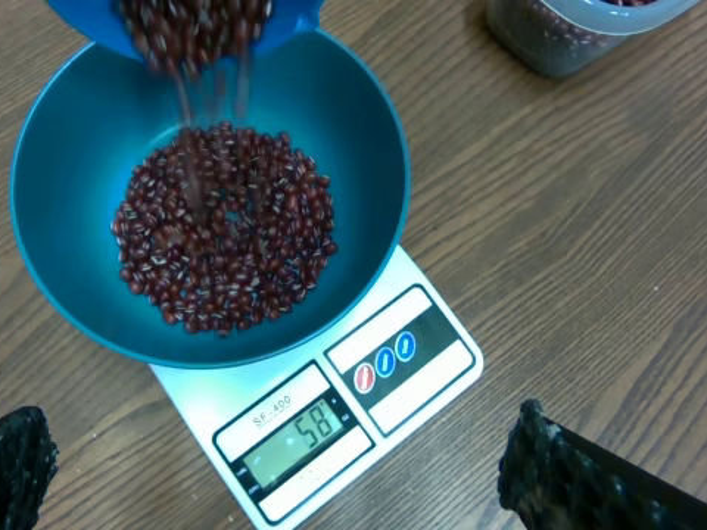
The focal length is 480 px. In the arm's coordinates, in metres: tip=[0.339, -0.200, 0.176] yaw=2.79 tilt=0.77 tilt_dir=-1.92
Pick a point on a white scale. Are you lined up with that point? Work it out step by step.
White scale: at (295, 417)
Where the gripper would land if lowered vertically: (281, 427)
Offset right in the image ≈ 0.007 m
Offset up in the image ≈ 0.005 m
Image right, in the arm's axes = (cos(yaw), sin(yaw)) = (cos(2.79), sin(2.79)) = (-0.939, 0.344)
Image up, in the arm's axes = (-sin(yaw), cos(yaw)) = (-0.344, -0.939)
Move = offset right × image right + offset up × image up = 0.007 × (-0.939, 0.344) + 0.005 × (-0.344, -0.939) = (-0.008, -0.002) m
New position = tip + move = (0.339, -0.200) + (-0.008, -0.002) = (0.331, -0.202) m
Distance to move = √((-0.008)² + (-0.002)²) = 0.008 m
Lined up (within 0.02 m)? 0.008 < 0.02, so yes
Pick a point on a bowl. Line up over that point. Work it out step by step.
Bowl: at (102, 118)
Where the gripper would land if lowered vertically: (281, 427)
Offset right in the image ≈ -0.092 m
Offset up in the image ≈ 0.145 m
Image right, in the arm's axes = (cos(yaw), sin(yaw)) = (cos(2.79), sin(2.79)) = (-0.939, 0.344)
Image up, in the arm's axes = (-sin(yaw), cos(yaw)) = (-0.344, -0.939)
Move = offset right × image right + offset up × image up = -0.092 × (-0.939, 0.344) + 0.145 × (-0.344, -0.939) = (0.037, -0.168) m
New position = tip + move = (0.339, -0.200) + (0.037, -0.168) = (0.376, -0.368) m
Distance to move = √(0.037² + (-0.168)²) = 0.172 m
Lined up already (within 0.02 m)? 0.172 ≥ 0.02, so no
